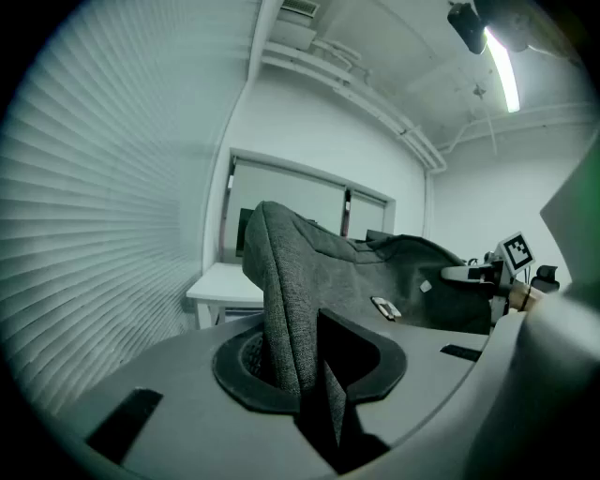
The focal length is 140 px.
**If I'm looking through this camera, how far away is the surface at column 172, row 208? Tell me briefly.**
It's about 0.455 meters away.

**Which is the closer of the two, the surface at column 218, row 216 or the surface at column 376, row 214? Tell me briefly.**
The surface at column 218, row 216 is the nearer one.

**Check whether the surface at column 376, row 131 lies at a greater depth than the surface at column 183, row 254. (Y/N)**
Y

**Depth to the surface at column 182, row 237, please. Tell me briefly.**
Depth: 0.571 meters.

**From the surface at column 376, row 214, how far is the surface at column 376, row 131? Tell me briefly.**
That's roughly 1.226 meters.

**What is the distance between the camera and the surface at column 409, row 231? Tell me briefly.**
Estimated at 1.966 meters.

